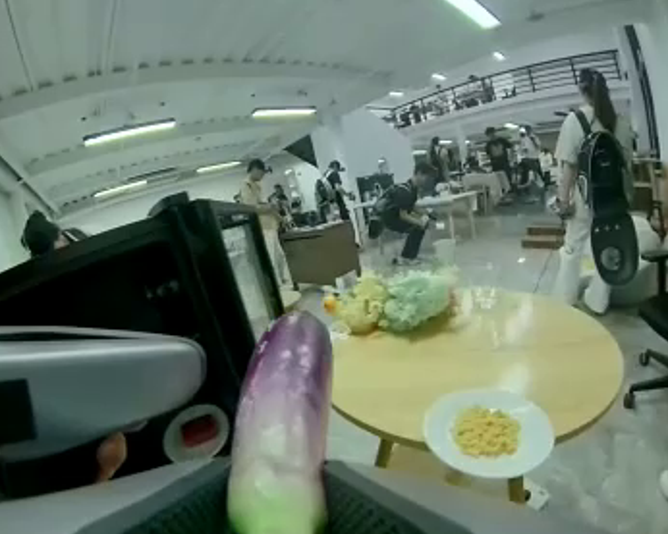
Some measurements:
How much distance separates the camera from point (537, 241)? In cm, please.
Looks like 337.7 centimetres.
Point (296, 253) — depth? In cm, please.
Point (296, 253) sits about 350.5 centimetres away.
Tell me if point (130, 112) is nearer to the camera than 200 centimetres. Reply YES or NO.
NO.
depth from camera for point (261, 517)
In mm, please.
66 millimetres from the camera.
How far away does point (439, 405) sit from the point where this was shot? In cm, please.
Roughly 35.6 centimetres.
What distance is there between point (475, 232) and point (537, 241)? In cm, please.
Approximately 96.3 centimetres.
